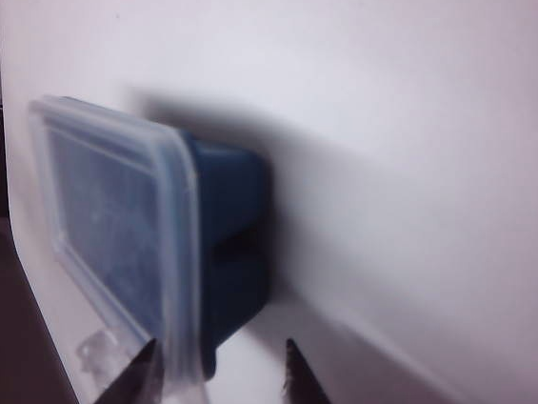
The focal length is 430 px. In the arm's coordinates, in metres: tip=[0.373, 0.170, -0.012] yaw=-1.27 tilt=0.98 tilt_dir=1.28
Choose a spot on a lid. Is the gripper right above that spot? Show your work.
Lid: at (118, 173)
Going straight down, the gripper lands at: (322, 313)
Gap right in the picture ≈ -0.043 m
Gap up in the picture ≈ 0.035 m
Picture right, in the arm's axes = (cos(yaw), sin(yaw)) = (cos(-1.27), sin(-1.27)) = (0.296, -0.955)
Picture up, in the arm's axes = (-sin(yaw), cos(yaw)) = (0.955, 0.296)
Move = gap right × picture right + gap up × picture up = -0.043 × (0.296, -0.955) + 0.035 × (0.955, 0.296) = (0.021, 0.051) m
New position = tip + move = (0.373, 0.170) + (0.021, 0.051) = (0.394, 0.221) m
Length of the move = √(0.021² + 0.051²) = 0.055 m
Lined up (within 0.02 m)? 0.055 ≥ 0.02, so no
